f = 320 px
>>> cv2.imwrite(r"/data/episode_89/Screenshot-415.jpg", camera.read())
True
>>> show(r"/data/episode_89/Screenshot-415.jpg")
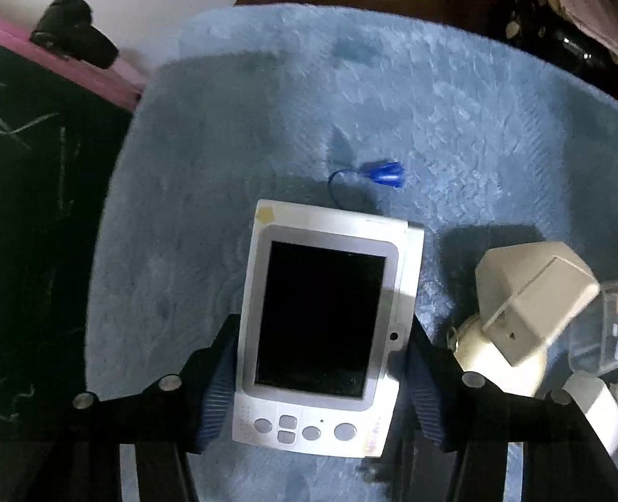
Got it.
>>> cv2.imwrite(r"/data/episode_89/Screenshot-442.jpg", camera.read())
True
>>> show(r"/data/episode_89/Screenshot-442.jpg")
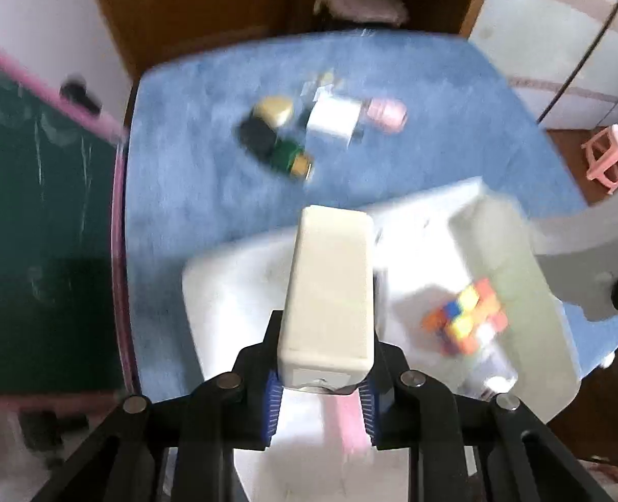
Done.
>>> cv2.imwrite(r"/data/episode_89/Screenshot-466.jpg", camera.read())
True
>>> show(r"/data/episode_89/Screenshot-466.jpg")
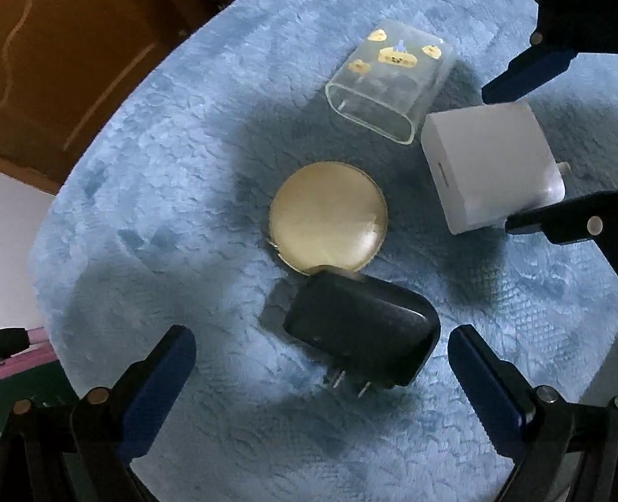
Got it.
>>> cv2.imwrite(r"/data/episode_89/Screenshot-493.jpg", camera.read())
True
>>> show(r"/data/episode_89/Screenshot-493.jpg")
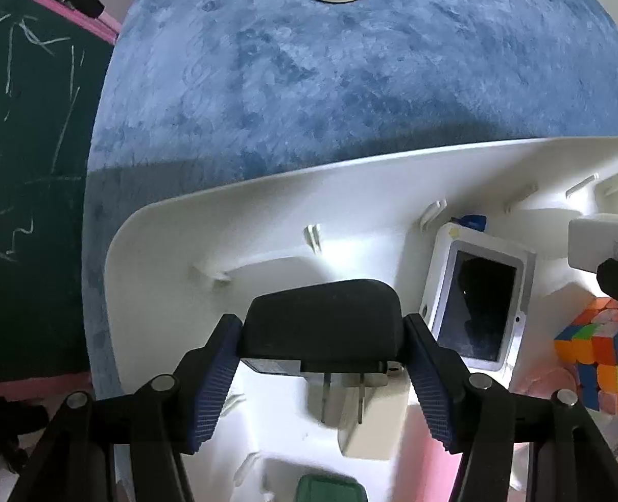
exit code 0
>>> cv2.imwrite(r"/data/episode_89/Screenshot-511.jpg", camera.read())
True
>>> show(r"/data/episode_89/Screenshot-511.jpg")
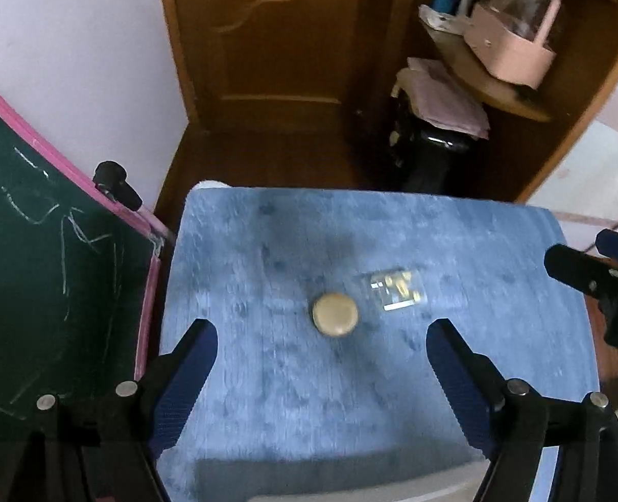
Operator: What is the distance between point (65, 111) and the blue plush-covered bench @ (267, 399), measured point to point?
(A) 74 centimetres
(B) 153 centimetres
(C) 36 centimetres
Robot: (A)
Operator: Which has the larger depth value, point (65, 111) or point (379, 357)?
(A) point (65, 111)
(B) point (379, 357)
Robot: (A)
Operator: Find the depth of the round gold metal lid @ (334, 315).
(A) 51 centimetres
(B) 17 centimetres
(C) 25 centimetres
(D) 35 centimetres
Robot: (D)
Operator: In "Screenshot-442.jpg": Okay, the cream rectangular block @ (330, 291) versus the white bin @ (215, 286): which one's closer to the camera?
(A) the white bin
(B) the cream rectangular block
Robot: (B)
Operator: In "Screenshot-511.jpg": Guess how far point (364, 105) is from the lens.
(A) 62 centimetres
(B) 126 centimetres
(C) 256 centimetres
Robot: (B)
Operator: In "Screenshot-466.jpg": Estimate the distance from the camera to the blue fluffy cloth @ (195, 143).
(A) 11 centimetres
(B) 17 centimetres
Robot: (B)
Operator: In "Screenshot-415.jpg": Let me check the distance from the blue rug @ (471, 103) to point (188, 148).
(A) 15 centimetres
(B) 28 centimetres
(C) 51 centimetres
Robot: (A)
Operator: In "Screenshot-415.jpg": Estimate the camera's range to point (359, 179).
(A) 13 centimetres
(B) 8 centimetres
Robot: (A)
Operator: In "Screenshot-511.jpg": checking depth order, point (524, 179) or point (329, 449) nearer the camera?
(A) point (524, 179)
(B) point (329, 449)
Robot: (B)
